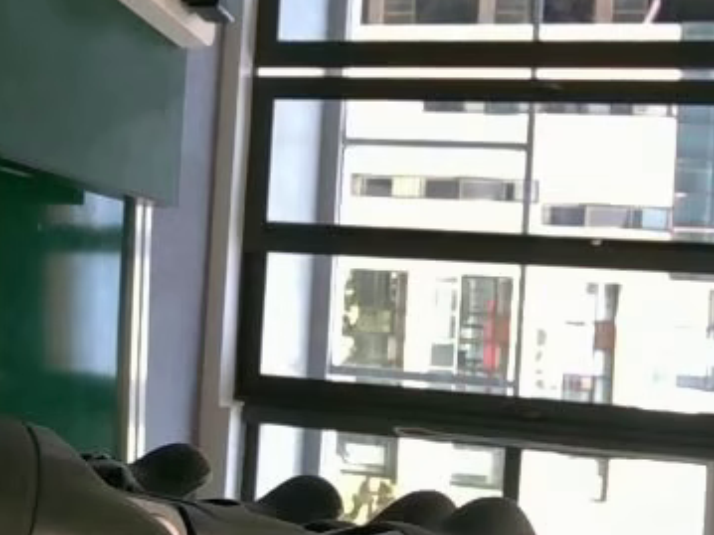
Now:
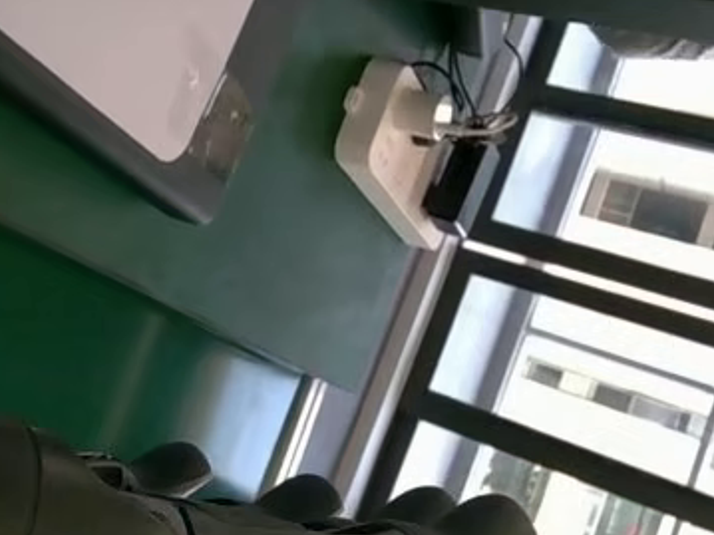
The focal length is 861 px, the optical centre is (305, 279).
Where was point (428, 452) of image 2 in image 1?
[286, 284]
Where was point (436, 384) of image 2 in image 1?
[273, 216]
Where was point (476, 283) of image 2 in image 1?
[281, 107]
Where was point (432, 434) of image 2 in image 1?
[283, 263]
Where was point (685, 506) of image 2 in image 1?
[524, 253]
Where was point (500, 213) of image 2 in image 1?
[284, 32]
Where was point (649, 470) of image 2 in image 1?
[485, 230]
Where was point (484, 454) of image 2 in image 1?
[339, 275]
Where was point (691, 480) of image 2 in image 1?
[524, 227]
